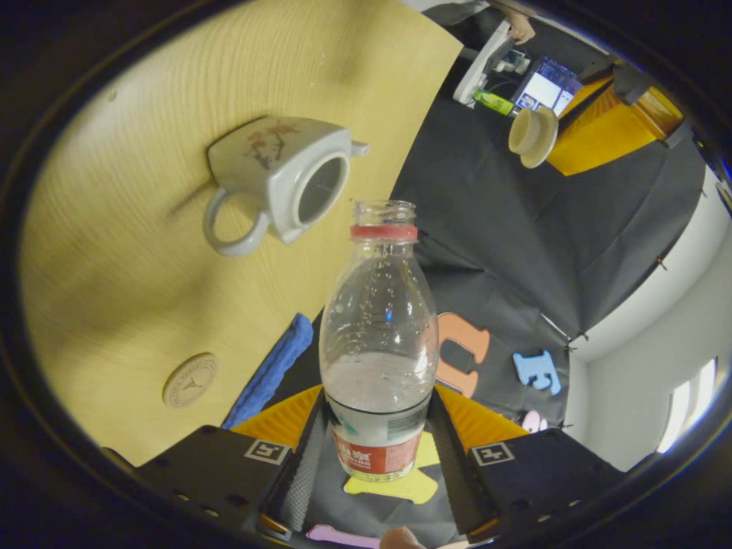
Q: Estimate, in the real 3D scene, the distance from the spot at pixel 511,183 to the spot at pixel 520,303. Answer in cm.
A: About 51.9 centimetres
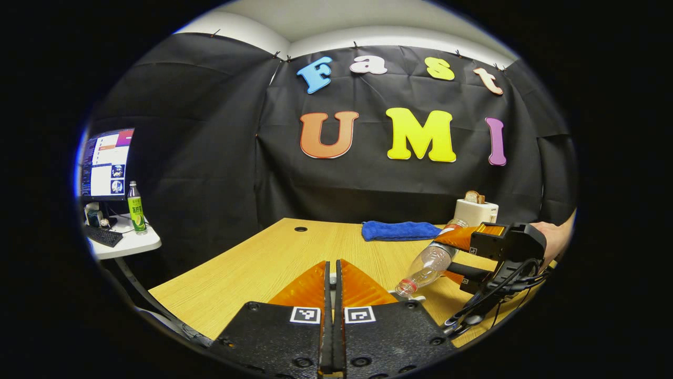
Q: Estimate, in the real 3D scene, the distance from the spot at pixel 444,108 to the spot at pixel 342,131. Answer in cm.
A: About 56.9 centimetres
